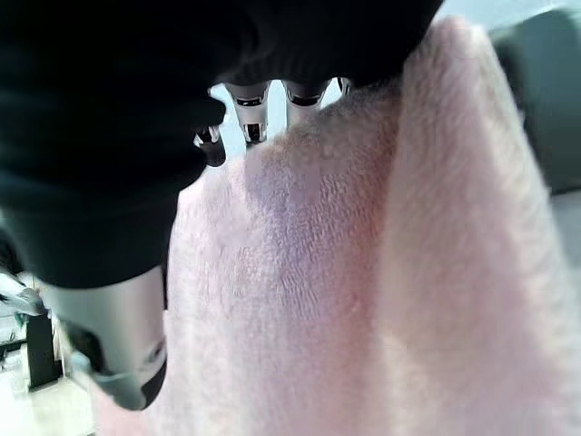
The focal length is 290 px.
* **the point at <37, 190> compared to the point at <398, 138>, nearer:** The point at <37, 190>
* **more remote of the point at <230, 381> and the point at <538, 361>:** The point at <230, 381>
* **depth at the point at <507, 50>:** 10.7 cm
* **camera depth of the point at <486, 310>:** 9.9 cm
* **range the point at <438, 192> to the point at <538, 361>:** 6.2 cm
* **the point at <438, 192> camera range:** 10.2 cm
